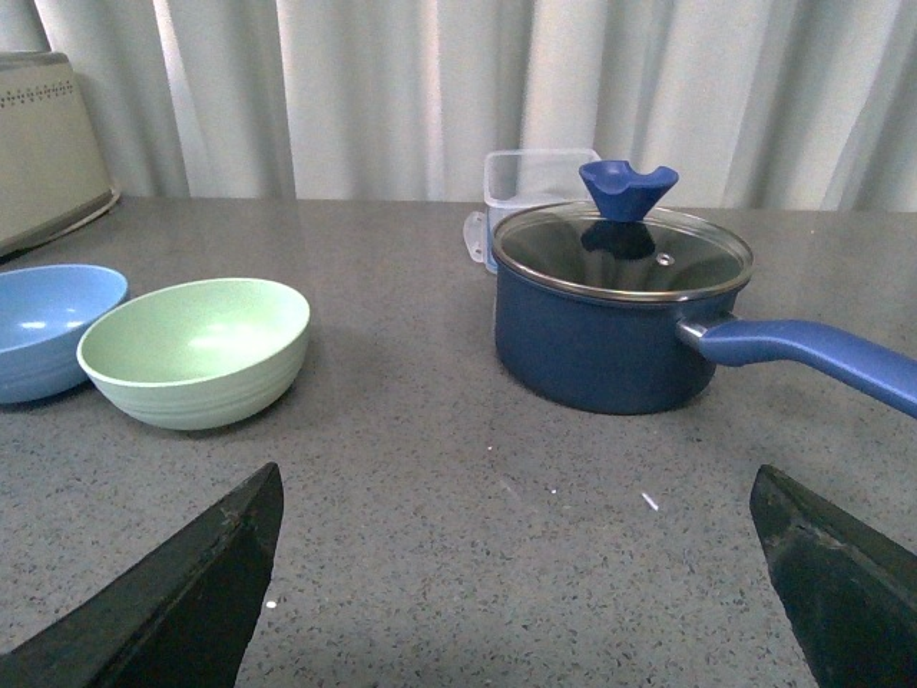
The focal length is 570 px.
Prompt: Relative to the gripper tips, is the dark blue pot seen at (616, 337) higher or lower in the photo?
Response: higher

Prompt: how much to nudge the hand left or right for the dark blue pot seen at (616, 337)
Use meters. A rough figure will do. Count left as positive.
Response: -0.08

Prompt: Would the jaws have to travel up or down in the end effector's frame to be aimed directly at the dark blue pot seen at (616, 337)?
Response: down

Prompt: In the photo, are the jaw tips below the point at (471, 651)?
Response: no

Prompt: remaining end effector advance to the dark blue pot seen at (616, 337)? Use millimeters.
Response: 217

